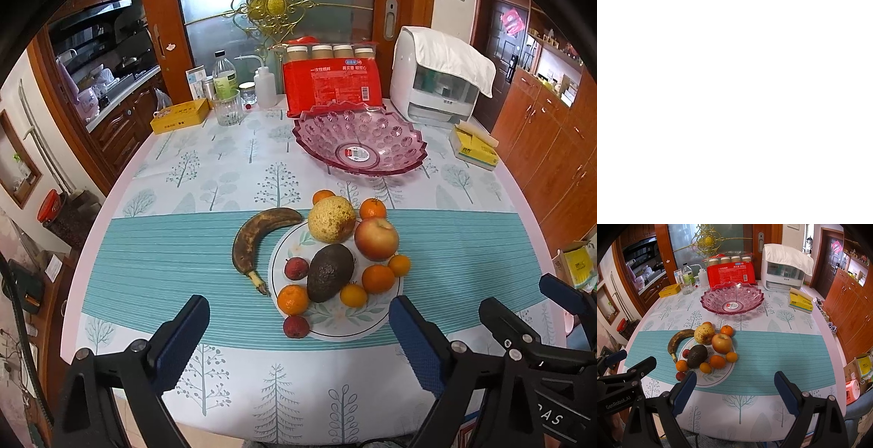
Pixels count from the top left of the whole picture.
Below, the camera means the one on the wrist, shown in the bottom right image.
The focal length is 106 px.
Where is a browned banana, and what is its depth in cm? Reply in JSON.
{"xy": [677, 340], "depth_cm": 36.0}
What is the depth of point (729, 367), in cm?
31.8
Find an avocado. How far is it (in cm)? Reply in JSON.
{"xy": [697, 356], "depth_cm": 29.4}
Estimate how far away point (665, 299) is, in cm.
60.4
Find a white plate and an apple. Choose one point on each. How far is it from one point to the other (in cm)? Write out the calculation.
White plate: at (716, 379), depth ≈ 29.7 cm
Apple: at (721, 343), depth ≈ 30.4 cm
Gap in the image plane ≈ 10.8 cm
Depth gap = 30.4 - 29.7 = 0.7 cm
Straight-line distance = sqrt(gap in the image plane^2 + depth gap^2) = sqrt(10.8^2 + 0.7^2) = 10.8 cm
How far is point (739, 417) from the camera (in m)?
0.23
